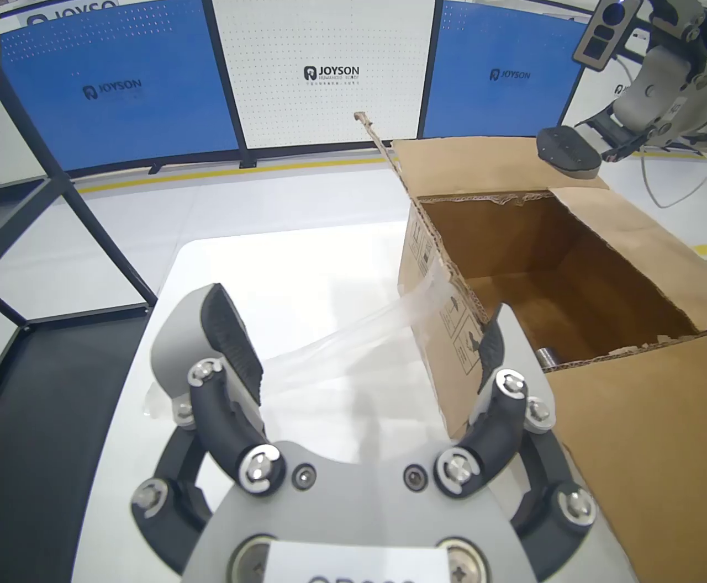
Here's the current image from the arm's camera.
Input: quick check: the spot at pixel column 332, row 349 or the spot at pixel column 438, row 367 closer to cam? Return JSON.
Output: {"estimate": "spot at pixel column 438, row 367"}
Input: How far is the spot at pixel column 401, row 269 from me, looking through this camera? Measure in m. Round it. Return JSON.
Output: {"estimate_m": 0.39}
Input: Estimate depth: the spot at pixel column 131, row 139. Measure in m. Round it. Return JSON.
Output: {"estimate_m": 1.86}
